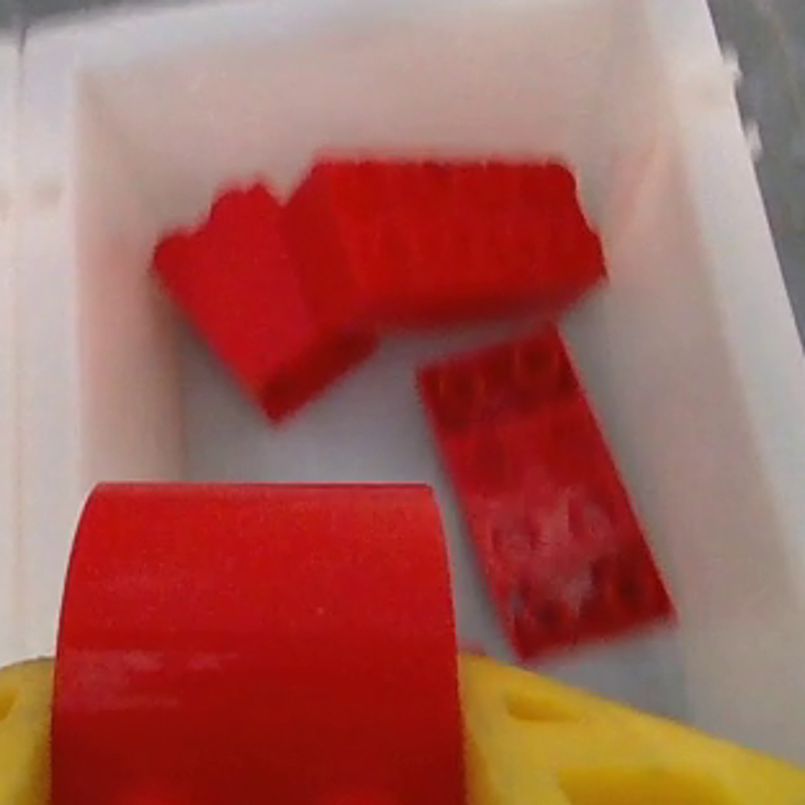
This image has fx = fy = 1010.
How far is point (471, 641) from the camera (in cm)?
20.9
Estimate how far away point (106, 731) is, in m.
0.075
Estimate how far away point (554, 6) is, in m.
0.177
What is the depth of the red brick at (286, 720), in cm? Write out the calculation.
Real size: about 3.1 cm
Edges: (52, 720), (461, 720)
Size in pixels = 461 - 52 = 409 px
Depth = focal length * real size / size in pixels = 1010 * 3.1 / 409 = 7.7 cm
